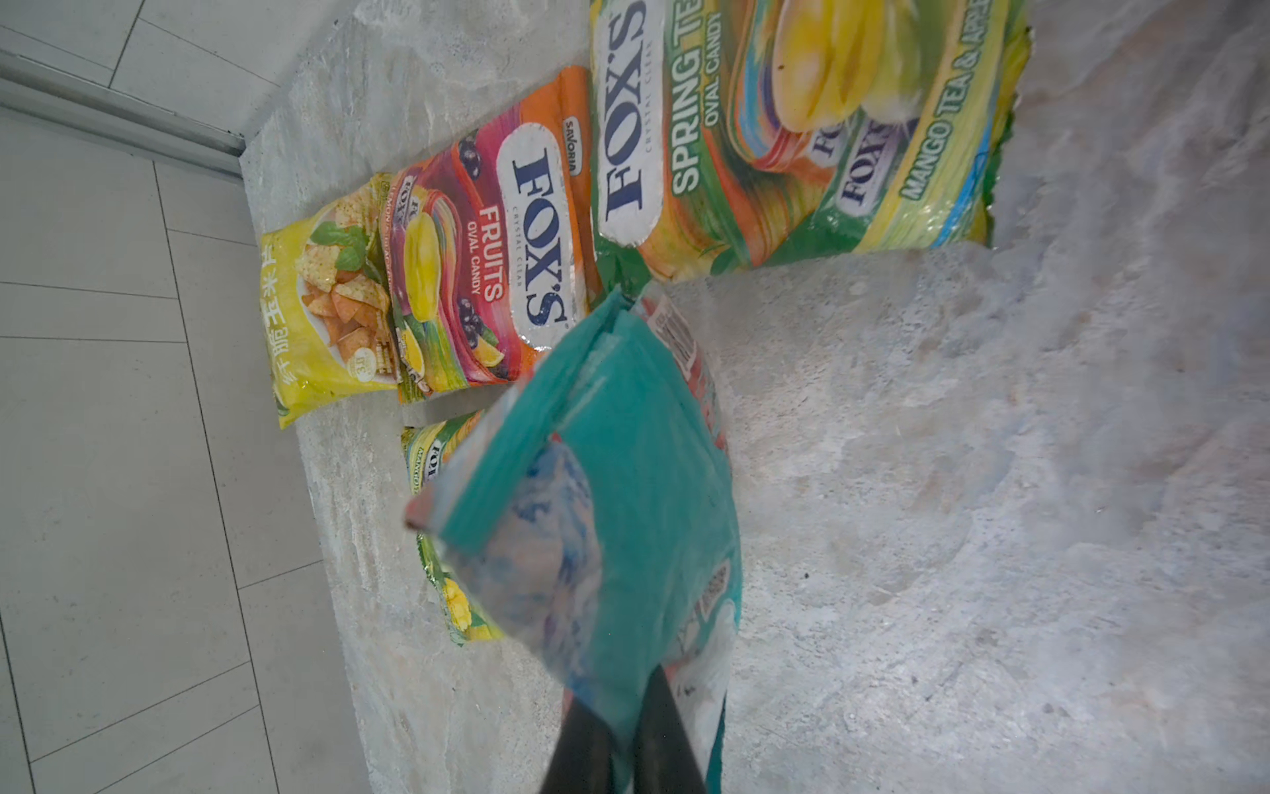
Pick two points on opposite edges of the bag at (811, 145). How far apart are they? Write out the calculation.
Physical size ≈ 13.2 cm
Edges: (596, 145), (1000, 145)
Apparent size = 1000 - 596 = 404 px
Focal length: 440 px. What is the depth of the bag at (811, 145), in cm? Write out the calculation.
Distance from the camera = focal length · physical size / apparent size = 440 · 13.2 / 404 = 14.4 cm
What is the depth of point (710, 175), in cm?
15.5
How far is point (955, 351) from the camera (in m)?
0.156
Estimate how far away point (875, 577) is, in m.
0.175
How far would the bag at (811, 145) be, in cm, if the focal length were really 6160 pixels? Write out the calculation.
Distance from the camera = focal length · physical size / apparent size = 6160 · 13.2 / 404 = 201.3 cm
